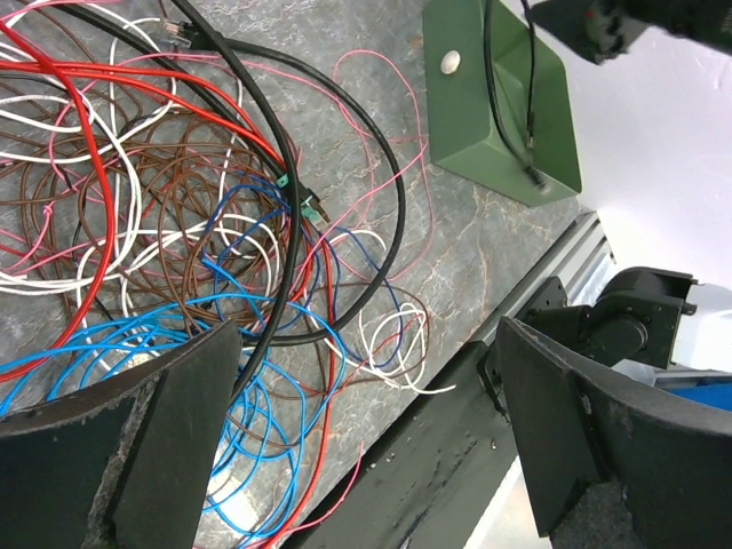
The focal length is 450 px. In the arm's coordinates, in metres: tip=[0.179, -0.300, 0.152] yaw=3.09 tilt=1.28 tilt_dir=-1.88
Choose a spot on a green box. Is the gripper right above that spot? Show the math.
Green box: pixel (466, 145)
Spot straight below the gripper: (205, 366)
Error right in the picture ≈ 0.194 m
Error up in the picture ≈ 0.204 m
Picture right, in the arm's axes = (cos(yaw), sin(yaw)) = (cos(3.09), sin(3.09)) = (-0.999, 0.052)
Picture up, in the arm's axes = (-sin(yaw), cos(yaw)) = (-0.052, -0.999)
Move = error right × picture right + error up × picture up = 0.194 × (-0.999, 0.052) + 0.204 × (-0.052, -0.999) = (-0.204, -0.194) m
New position = tip + move = (0.179, -0.300) + (-0.204, -0.194) = (-0.025, -0.494) m
Length of the move = √((-0.204)² + (-0.194)²) = 0.282 m
Lined up (within 0.02 m)? 0.282 ≥ 0.02, so no
